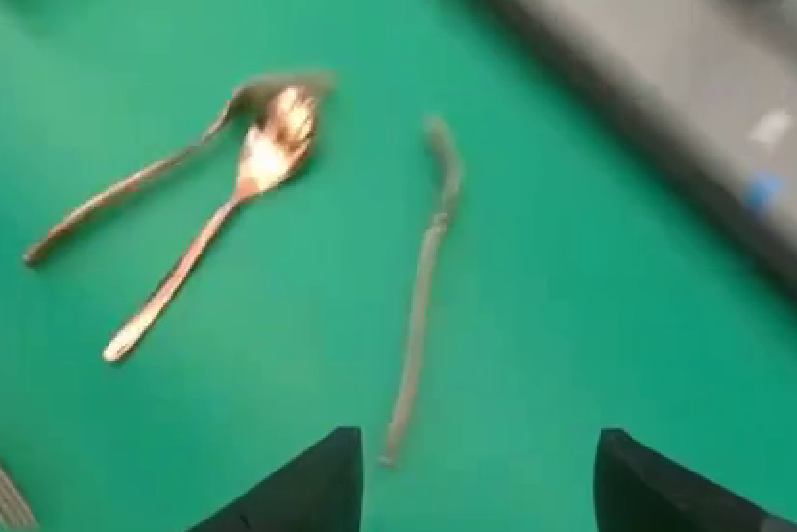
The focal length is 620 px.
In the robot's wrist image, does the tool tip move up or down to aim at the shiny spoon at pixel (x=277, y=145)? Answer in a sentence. It has to go up to point at the shiny spoon at pixel (x=277, y=145).
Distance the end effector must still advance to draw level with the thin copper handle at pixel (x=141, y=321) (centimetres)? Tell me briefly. That'd be 18.6 cm.
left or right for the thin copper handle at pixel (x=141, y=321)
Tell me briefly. That's left.
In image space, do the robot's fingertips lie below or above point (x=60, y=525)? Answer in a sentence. The robot's fingertips appear above point (x=60, y=525) in the frame.
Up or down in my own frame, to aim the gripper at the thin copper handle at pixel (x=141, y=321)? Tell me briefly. You'd move down.
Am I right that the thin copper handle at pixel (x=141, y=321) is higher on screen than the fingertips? Yes.
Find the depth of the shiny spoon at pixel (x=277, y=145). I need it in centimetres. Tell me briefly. Its depth is about 32.2 cm.
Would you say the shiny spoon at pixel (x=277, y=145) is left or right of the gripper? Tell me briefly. I'd say left.
